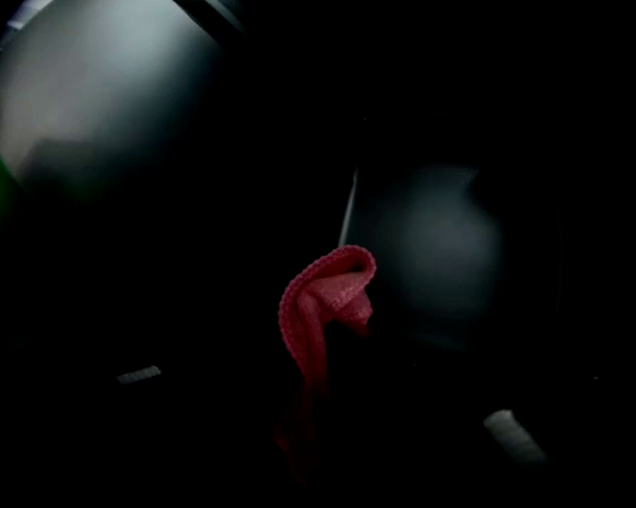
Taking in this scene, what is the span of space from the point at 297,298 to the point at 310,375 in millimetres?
47

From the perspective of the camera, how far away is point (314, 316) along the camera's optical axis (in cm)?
9.8

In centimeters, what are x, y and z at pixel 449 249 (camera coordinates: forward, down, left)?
(16.2, -0.3, -15.2)

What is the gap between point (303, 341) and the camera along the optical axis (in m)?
0.094

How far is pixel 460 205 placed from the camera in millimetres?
159

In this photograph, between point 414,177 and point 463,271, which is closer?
point 463,271

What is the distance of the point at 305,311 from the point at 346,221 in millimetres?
153

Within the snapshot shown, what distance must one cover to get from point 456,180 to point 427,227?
0.251 feet

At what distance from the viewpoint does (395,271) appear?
18.8cm

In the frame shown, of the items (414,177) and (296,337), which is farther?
(414,177)

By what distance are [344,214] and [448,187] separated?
0.142m

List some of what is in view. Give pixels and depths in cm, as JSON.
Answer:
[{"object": "pink-red knit cloth", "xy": [320, 307], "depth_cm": 10.0}]

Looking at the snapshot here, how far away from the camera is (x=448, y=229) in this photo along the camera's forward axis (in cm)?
16.5

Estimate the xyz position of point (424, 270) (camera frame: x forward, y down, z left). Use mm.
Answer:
(173, 20, -123)

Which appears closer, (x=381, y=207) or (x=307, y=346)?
(x=307, y=346)

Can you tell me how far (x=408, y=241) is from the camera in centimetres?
18.5

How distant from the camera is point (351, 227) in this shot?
0.217 metres

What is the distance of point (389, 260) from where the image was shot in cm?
19.2
